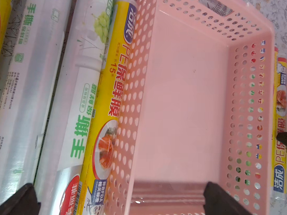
To bring the tool in line with the basket at [191, 90], nudge it right.
To be level with the basket at [191, 90], the gripper must still advance 226 mm.
